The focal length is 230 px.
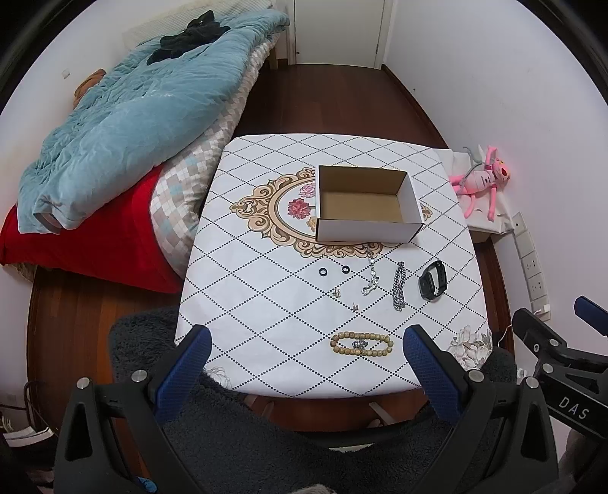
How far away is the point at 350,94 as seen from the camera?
4.599 feet

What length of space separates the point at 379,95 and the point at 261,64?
98.6 centimetres

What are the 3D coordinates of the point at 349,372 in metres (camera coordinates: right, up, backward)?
(0.065, -0.172, -0.319)

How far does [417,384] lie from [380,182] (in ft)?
1.217

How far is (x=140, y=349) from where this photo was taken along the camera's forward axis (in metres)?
0.264

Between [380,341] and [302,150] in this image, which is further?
[302,150]

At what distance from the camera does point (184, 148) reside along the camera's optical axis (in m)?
0.480

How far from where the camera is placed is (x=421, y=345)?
0.292 feet

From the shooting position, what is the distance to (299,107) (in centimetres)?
130.6

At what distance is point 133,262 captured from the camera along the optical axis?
1.561 ft

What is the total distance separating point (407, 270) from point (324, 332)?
7.20 inches

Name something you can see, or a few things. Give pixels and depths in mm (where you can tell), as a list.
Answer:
- thin silver chain [374,276]
- black band [433,280]
- dark fuzzy cushion [266,448]
- open cardboard box [366,202]: 440 mm
- blue quilt [133,122]: 345 mm
- wooden bead bracelet [361,343]

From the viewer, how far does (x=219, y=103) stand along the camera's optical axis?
0.502 metres

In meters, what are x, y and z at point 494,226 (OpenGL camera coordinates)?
(0.767, 0.131, -0.715)

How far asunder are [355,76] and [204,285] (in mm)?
2145

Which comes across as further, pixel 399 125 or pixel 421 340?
pixel 399 125

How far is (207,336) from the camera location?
0.103m

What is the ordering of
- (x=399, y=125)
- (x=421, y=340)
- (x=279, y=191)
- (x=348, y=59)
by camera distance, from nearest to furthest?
1. (x=421, y=340)
2. (x=279, y=191)
3. (x=399, y=125)
4. (x=348, y=59)
